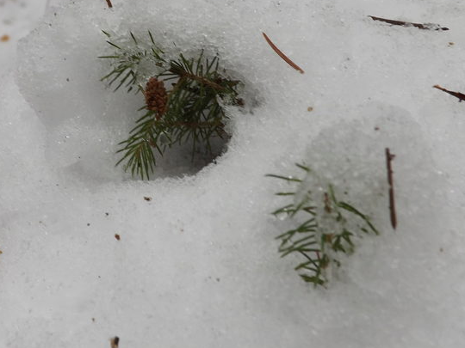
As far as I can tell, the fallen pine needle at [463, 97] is 29 cm from the camera.
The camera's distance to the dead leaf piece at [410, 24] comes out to 33 cm.
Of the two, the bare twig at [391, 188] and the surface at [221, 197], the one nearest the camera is the bare twig at [391, 188].
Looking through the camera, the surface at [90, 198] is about 32 cm away.
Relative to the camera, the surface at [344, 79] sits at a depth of 30 cm.
